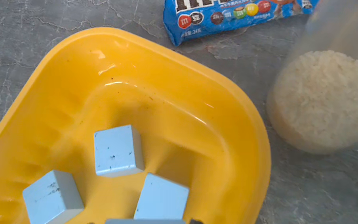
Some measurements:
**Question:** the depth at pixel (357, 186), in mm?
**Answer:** Estimated at 206 millimetres.

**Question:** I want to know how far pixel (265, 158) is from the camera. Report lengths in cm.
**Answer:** Maybe 15.0 centimetres.

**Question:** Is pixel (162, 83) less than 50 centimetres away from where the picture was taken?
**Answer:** Yes.

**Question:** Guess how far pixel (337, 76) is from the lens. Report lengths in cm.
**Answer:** Close to 12.1 centimetres.

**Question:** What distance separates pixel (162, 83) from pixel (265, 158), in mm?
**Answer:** I'd say 93 millimetres.

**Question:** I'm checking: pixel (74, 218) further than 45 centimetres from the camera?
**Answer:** No.

